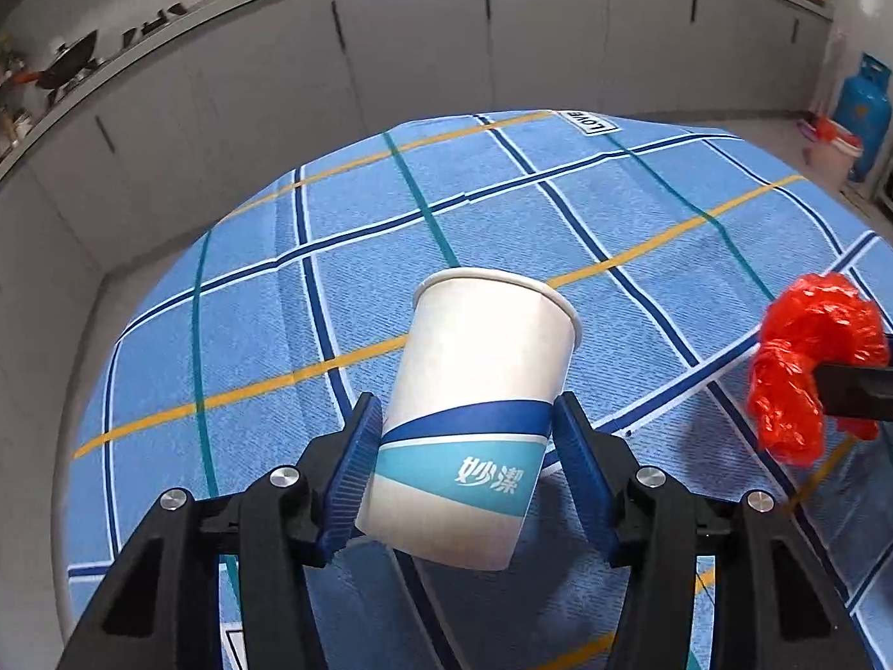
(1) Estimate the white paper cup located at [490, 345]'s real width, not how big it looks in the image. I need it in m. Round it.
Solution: 0.05 m.
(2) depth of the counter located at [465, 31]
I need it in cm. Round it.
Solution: 95 cm.
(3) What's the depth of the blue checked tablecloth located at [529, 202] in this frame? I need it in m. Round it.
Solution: 0.23 m.
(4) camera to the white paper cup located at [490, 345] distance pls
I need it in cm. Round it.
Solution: 11 cm.
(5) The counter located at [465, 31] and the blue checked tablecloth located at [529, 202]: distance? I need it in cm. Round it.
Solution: 103 cm.
